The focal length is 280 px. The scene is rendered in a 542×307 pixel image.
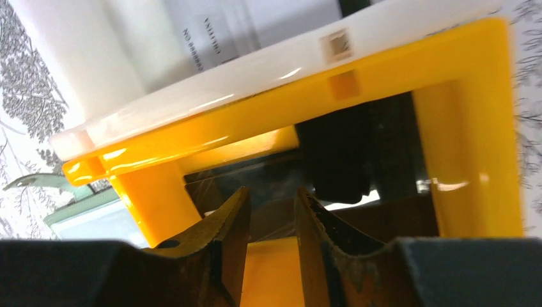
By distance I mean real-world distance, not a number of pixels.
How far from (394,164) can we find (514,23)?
78mm

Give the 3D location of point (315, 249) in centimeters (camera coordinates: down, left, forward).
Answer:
(2.2, -1.0, 6.6)

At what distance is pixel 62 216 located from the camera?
227 millimetres

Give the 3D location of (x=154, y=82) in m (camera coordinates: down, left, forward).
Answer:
(-0.046, 0.073, 0.169)

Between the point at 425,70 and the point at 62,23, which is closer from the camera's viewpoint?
the point at 425,70

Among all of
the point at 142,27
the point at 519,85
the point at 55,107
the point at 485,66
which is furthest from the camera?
the point at 55,107

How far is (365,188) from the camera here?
15.3 centimetres

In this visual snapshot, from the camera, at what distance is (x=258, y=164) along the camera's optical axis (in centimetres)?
16.6

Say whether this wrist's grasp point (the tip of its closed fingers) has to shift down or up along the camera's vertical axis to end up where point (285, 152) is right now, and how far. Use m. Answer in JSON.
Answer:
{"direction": "up", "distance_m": 0.021}

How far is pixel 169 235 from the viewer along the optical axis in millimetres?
152

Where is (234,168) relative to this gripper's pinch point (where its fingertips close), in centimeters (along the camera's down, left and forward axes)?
(-1.1, 2.3, 2.1)

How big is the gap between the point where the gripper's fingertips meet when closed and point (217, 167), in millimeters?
42

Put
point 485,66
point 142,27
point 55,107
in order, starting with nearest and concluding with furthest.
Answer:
point 485,66 < point 142,27 < point 55,107

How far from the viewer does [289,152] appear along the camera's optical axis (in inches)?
6.19

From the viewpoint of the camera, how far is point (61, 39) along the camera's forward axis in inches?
6.84

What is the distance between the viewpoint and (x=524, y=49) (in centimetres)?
12.0

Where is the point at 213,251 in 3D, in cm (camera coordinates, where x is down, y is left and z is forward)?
(2.2, 1.4, 6.4)

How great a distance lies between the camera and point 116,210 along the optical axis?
20.8cm

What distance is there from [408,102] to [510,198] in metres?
0.055

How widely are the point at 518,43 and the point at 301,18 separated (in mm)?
96

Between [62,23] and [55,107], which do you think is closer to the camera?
[62,23]

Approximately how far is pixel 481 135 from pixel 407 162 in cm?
5.2

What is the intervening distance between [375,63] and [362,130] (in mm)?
65

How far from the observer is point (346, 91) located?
8.4 centimetres

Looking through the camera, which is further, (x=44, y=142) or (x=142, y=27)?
(x=44, y=142)

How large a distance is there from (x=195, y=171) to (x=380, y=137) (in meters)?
0.109

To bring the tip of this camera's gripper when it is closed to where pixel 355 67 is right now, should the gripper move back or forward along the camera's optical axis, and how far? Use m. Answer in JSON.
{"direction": "back", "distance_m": 0.069}
